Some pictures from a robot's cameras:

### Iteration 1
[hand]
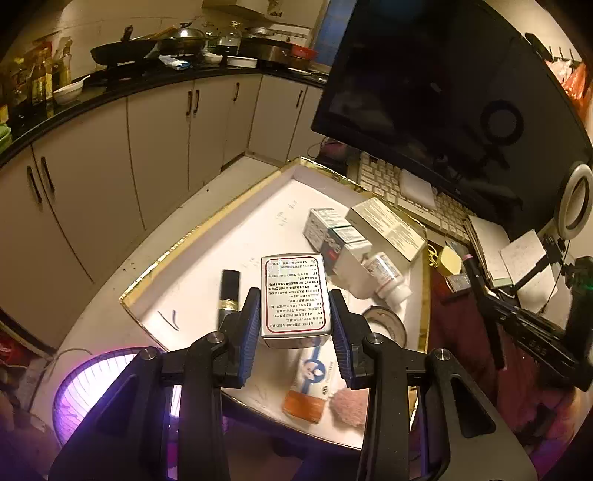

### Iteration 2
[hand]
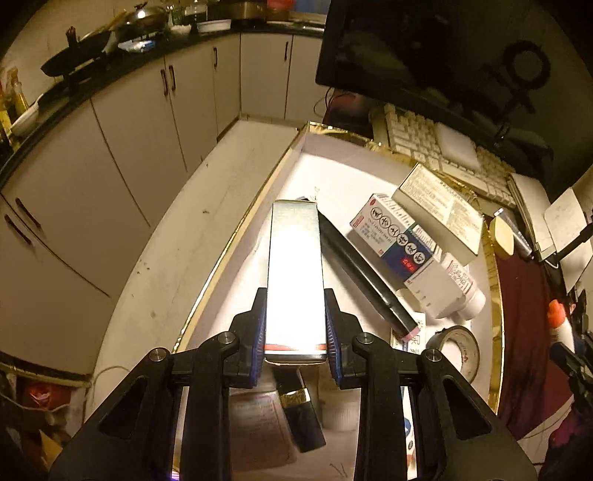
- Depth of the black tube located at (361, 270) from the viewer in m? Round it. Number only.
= 0.15
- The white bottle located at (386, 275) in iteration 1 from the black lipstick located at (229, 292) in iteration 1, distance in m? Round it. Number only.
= 0.15
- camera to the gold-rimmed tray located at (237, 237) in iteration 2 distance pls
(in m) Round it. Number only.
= 0.13
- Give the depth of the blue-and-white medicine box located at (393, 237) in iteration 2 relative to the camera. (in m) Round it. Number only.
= 0.16
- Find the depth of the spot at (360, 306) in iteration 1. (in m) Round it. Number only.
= 0.22
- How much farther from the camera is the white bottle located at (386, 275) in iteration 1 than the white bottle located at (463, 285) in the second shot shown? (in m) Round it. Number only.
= 0.08
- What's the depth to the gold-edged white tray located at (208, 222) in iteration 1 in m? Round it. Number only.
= 0.19
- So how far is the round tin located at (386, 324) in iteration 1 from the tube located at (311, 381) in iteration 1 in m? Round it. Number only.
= 0.11
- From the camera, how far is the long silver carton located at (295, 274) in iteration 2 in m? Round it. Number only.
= 0.11
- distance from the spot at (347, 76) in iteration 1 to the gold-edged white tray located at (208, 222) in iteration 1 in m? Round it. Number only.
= 0.34
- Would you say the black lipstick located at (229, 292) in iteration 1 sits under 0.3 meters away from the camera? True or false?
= true
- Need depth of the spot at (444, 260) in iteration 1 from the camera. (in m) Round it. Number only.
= 0.30
